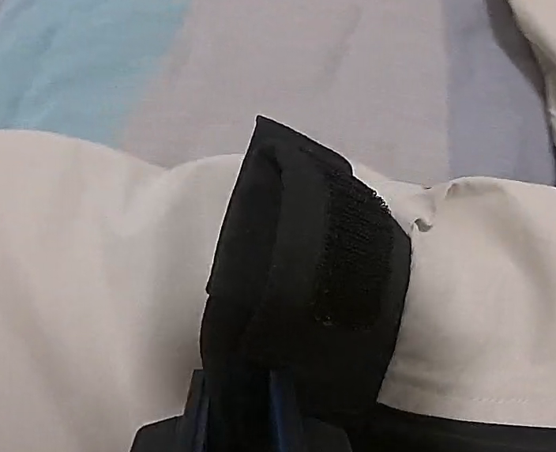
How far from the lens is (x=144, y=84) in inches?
9.79

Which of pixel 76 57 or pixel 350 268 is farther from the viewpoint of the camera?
pixel 76 57

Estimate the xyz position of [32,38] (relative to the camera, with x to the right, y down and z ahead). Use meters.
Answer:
(-0.153, -0.124, 0.266)

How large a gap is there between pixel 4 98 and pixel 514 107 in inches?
11.05

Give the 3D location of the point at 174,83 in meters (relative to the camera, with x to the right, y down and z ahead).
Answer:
(-0.054, -0.077, 0.249)

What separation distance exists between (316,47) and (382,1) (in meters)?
0.064

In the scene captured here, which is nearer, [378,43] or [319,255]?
[319,255]

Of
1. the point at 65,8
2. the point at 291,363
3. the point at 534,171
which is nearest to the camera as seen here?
the point at 291,363

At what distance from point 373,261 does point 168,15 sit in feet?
0.722

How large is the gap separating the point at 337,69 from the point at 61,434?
21.8 cm

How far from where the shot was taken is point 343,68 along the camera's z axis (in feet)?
0.831

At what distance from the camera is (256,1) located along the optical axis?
278mm

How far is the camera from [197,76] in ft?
0.824

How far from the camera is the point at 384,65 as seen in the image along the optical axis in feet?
0.834

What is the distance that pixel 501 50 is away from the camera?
24.6 centimetres

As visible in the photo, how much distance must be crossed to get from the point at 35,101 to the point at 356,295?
21.6cm

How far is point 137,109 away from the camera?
0.242 m

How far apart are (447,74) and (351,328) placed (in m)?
0.187

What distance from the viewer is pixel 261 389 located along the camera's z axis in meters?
0.107

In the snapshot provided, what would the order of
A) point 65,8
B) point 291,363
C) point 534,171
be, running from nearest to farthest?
point 291,363
point 534,171
point 65,8

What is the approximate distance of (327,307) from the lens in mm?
116

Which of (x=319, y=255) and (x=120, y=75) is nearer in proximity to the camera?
(x=319, y=255)

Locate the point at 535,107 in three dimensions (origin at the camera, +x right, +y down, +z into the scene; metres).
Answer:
(0.135, -0.064, 0.224)
